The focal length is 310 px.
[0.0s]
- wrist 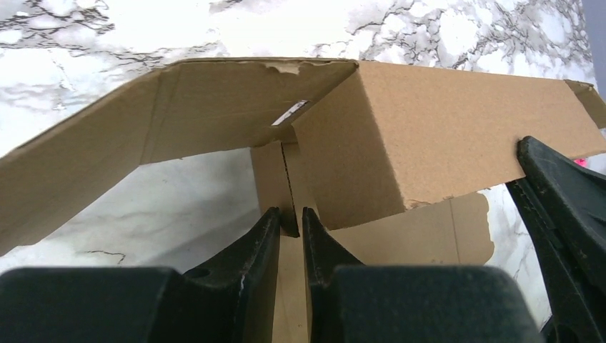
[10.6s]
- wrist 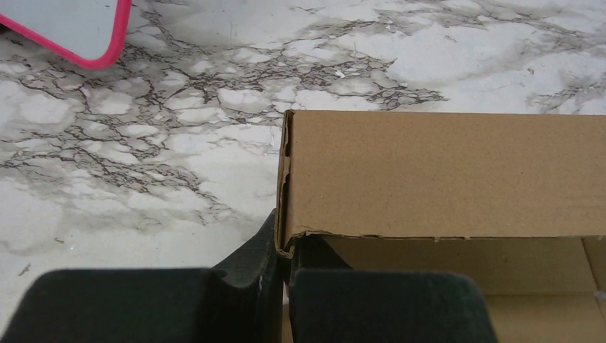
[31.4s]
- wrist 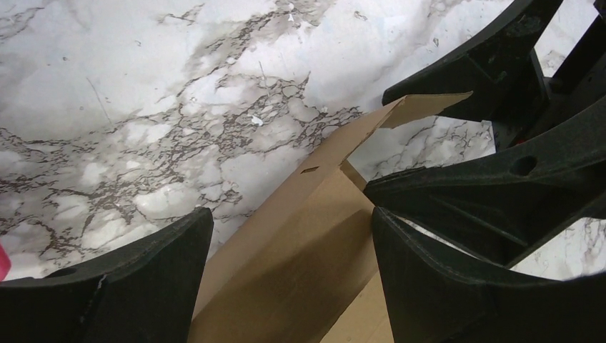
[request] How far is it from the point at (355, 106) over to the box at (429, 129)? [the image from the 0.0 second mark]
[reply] 0.028 metres
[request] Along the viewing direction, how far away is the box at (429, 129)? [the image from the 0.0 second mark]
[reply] 0.106 metres
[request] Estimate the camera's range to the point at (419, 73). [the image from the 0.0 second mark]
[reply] 0.115 metres
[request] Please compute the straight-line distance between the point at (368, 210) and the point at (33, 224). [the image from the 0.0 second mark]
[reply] 0.111 metres
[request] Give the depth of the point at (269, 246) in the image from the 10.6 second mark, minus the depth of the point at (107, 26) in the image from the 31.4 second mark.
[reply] -0.105 metres
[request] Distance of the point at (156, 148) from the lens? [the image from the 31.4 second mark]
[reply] 0.207 metres
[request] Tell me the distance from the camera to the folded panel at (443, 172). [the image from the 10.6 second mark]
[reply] 0.096 metres
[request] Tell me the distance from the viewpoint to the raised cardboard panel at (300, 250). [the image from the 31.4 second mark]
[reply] 0.141 metres
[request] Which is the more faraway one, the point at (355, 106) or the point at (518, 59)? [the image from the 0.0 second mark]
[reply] The point at (518, 59)
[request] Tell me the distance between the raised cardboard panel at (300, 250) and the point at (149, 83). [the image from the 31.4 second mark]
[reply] 0.155 metres
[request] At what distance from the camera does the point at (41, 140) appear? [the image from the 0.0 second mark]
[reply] 0.062 metres
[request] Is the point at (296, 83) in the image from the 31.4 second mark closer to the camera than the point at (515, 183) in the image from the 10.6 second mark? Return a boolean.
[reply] False
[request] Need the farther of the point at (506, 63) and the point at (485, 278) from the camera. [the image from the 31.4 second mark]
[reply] The point at (506, 63)
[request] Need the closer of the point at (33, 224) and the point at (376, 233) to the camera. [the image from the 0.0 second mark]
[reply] The point at (33, 224)
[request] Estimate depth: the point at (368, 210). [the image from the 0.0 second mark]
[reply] 0.100 metres
